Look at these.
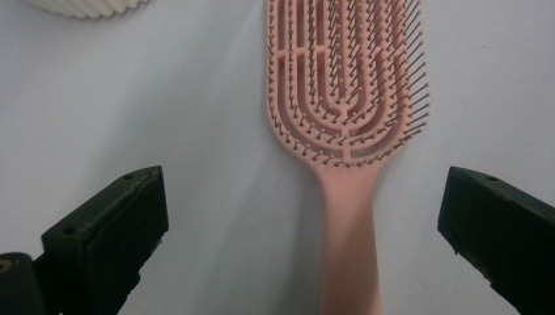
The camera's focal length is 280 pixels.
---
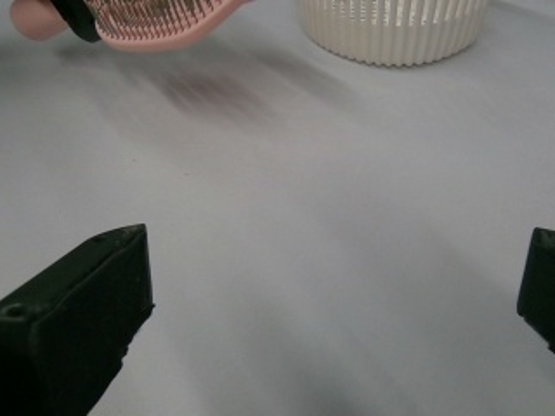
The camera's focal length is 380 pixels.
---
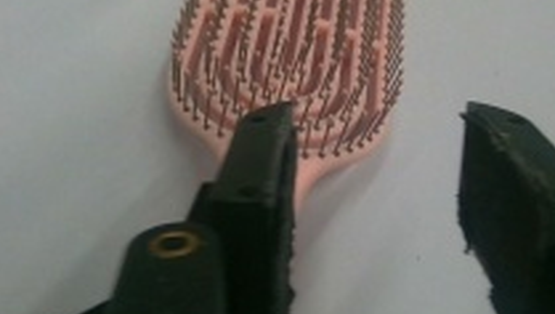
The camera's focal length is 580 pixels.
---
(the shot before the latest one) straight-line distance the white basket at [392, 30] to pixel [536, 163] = 12.2 cm
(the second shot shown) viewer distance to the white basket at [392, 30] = 24.2 cm
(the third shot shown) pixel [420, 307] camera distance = 16.2 cm
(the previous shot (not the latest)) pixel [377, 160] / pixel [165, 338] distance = 14.0 cm
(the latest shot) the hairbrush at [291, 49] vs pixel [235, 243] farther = the hairbrush at [291, 49]
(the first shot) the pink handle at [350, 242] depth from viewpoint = 11.5 cm
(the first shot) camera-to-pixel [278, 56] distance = 14.2 cm
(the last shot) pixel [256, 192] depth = 7.9 cm
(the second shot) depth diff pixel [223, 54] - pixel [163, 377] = 15.4 cm
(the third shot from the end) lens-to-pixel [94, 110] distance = 15.5 cm
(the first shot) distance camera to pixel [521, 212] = 6.4 cm
